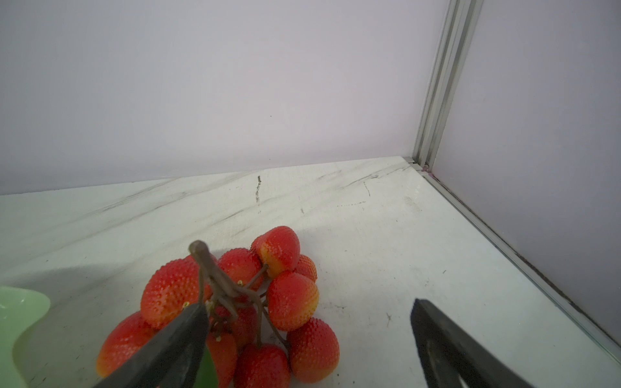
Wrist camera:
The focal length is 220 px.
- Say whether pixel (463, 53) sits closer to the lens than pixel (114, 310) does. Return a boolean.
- False
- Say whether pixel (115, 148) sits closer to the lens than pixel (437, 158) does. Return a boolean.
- True
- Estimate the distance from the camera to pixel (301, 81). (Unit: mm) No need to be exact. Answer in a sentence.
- The photo places pixel (301, 81) at a depth of 369 mm.
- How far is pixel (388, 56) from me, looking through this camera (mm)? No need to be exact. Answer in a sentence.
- The camera is separated from pixel (388, 56) by 369 mm.
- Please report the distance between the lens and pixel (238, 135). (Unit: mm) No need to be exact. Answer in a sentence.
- In this image, the depth of pixel (238, 135) is roughly 399 mm.
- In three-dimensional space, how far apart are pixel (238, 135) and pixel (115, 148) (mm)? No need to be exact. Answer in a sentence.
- The distance from pixel (238, 135) to pixel (115, 148) is 212 mm.
